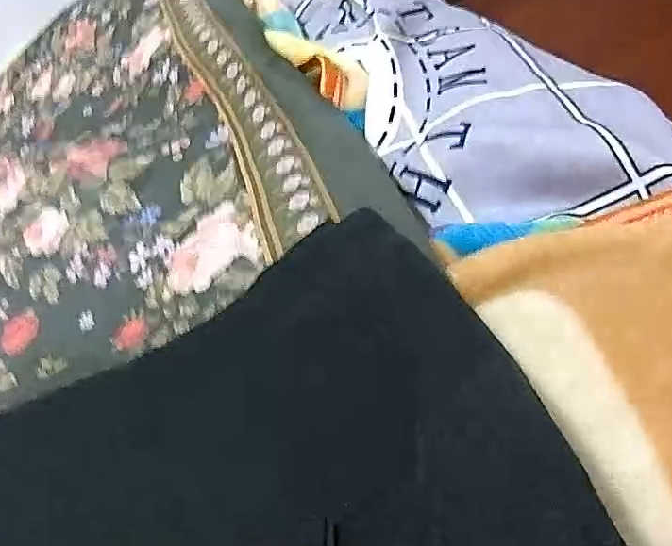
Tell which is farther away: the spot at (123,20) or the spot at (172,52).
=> As for the spot at (123,20) and the spot at (172,52), the farther away is the spot at (123,20).
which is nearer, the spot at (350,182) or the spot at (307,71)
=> In the comparison between the spot at (350,182) and the spot at (307,71), the closer to the camera is the spot at (350,182).
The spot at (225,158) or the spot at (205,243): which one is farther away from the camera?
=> Between the spot at (225,158) and the spot at (205,243), the greater distance from the camera belongs to the spot at (225,158).
